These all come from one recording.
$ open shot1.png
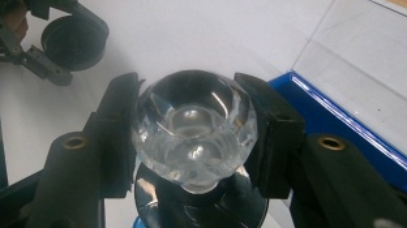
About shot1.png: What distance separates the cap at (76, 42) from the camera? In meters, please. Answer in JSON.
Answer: {"answer_m": 0.249}
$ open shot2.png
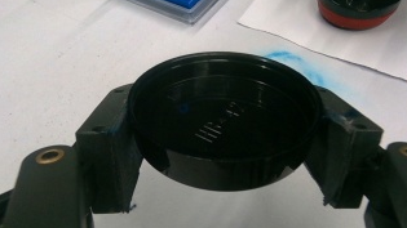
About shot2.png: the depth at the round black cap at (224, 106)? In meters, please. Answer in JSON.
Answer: {"answer_m": 0.098}
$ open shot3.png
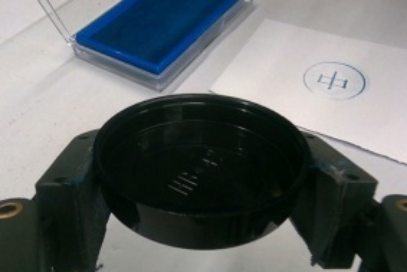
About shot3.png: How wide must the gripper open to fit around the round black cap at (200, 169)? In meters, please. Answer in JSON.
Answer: {"answer_m": 0.060}
